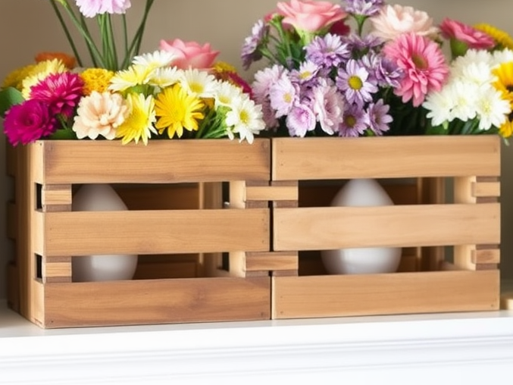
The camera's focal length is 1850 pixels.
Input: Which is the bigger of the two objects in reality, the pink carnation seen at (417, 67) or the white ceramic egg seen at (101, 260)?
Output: The white ceramic egg
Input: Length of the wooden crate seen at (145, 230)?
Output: Approx. 0.24 meters
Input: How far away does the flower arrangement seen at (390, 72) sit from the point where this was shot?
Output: Approx. 1.73 meters
